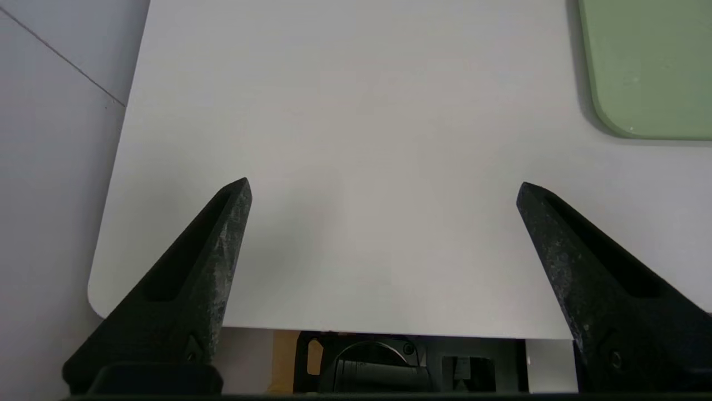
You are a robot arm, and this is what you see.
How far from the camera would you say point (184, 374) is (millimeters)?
Roughly 59 millimeters from the viewpoint.
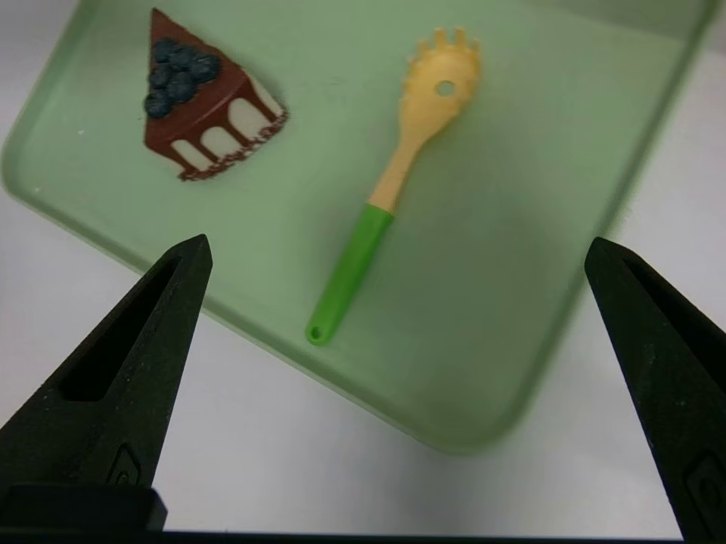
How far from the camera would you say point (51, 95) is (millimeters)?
Roughly 349 millimeters from the viewpoint.
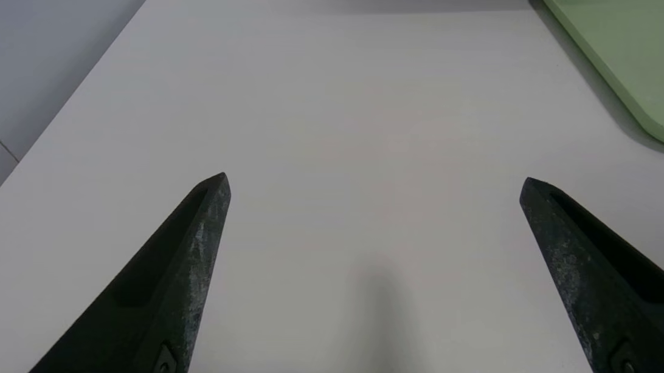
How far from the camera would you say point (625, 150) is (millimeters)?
Roughly 245 millimeters from the viewpoint.
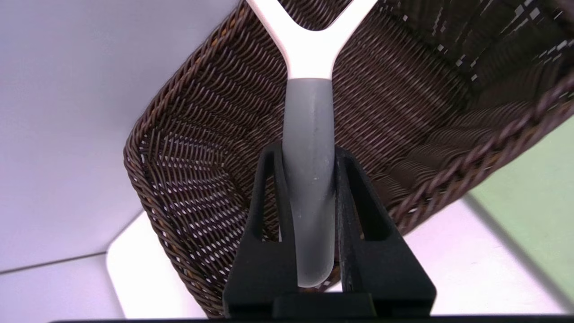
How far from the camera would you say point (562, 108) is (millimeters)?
Roughly 140 millimeters from the viewpoint.
